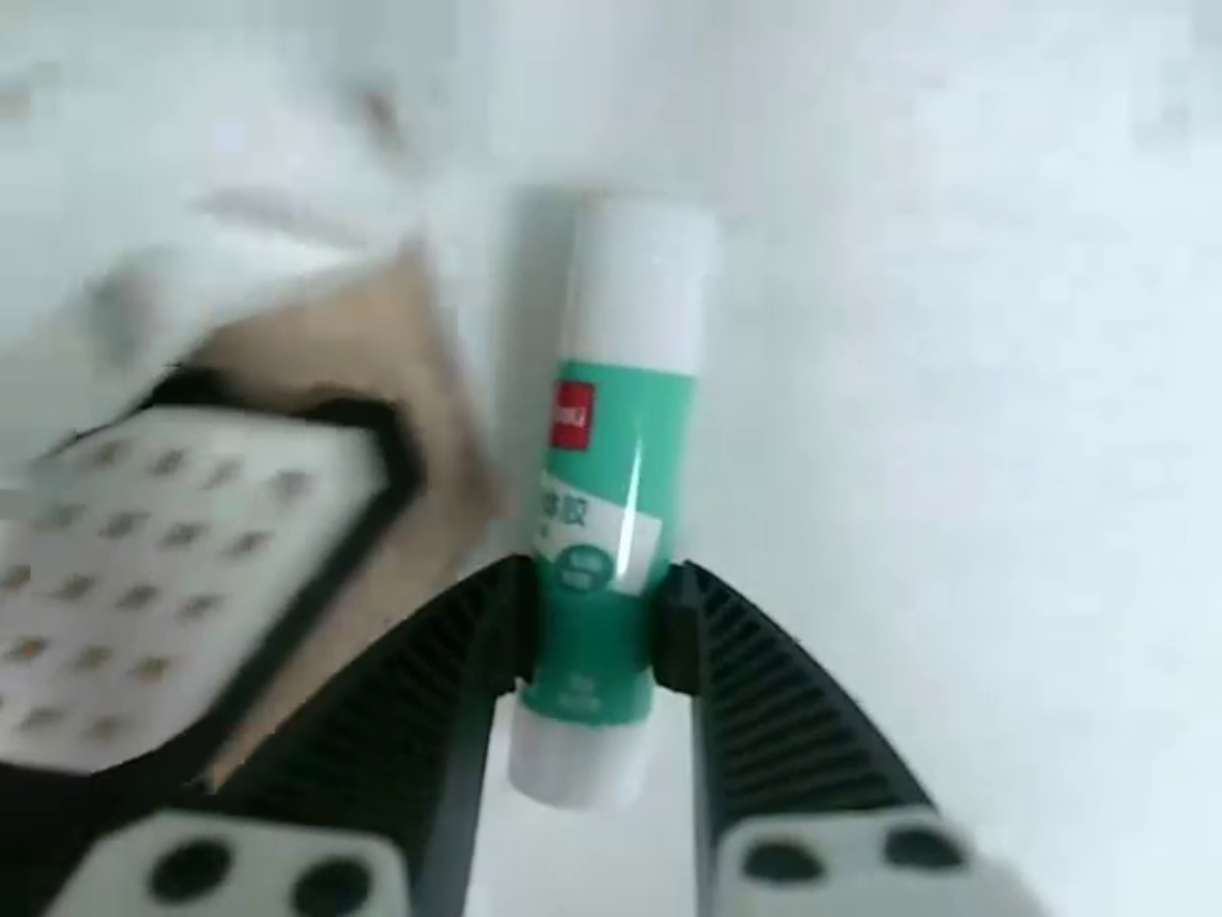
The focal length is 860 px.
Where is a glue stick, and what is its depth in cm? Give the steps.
Location: (646, 253)
Opposite edges: (567, 806), (652, 198)
Apparent size = √((652 − 567)² + (806 − 198)²) = 614 px
Actual size ≈ 9.5 cm
Depth = focal length × actual size ÷ apparent size = 860 × 9.5 ÷ 614 = 13.3 cm
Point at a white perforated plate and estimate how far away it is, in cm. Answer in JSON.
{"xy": [134, 497], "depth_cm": 12.0}
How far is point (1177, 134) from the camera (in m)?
0.14
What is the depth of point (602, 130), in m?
0.14
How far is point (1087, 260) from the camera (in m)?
0.14
